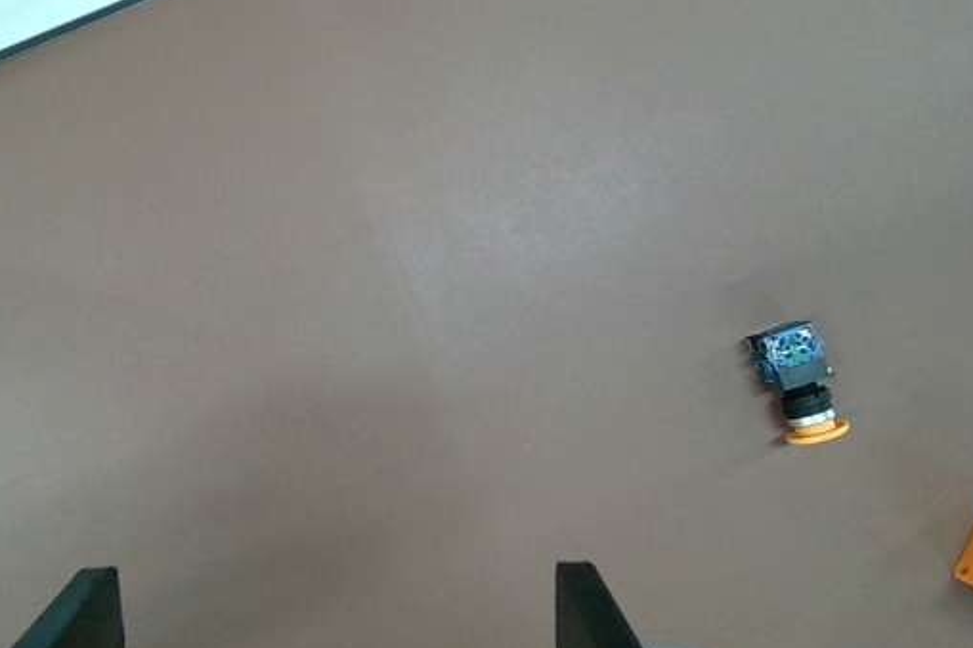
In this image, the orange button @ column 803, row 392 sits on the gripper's right.
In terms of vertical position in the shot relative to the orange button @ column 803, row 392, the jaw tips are further down.
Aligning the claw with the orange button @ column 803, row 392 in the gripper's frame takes 11.3 inches right and 1.3 inches down.
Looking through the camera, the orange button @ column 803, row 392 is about 19.0 inches away.
